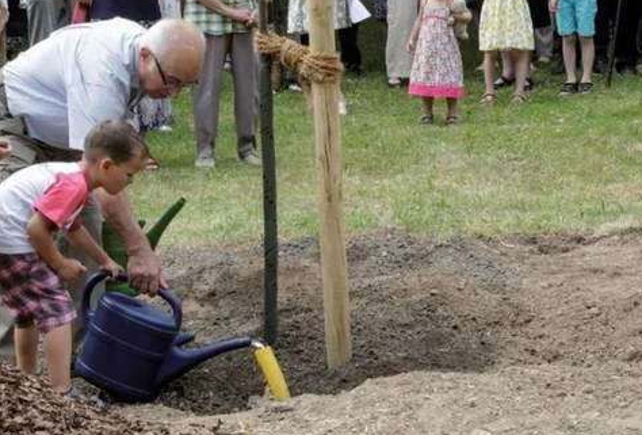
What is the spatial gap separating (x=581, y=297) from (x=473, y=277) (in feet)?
2.09

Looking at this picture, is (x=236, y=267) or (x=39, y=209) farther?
(x=236, y=267)

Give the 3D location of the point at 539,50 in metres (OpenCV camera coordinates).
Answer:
(1.99, -1.52, 16.12)

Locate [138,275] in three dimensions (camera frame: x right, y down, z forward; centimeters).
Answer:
(-69, 22, 663)

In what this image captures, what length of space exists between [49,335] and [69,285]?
2.46 feet

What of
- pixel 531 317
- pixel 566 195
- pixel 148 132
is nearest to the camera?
pixel 531 317

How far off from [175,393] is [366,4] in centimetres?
1492

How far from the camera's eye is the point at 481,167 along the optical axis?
11.6 m

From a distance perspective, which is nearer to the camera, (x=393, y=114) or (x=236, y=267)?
(x=236, y=267)

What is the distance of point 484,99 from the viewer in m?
14.2

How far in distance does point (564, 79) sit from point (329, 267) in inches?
332

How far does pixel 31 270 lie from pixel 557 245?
358 centimetres

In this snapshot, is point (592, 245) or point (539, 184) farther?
point (539, 184)

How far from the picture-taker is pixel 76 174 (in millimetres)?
6305

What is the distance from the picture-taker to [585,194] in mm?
10604

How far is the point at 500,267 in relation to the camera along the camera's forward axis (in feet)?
28.9

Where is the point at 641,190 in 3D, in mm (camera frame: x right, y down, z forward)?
(1926, -165, 10702)

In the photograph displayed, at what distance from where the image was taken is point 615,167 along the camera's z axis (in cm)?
1144

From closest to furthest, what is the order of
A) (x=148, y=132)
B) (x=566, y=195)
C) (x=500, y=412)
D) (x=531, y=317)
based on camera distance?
(x=500, y=412)
(x=531, y=317)
(x=566, y=195)
(x=148, y=132)

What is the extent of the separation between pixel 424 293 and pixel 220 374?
1.31 meters

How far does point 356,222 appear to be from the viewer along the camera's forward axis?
32.4 feet

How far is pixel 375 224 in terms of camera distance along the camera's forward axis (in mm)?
9846

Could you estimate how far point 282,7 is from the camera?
16482 millimetres
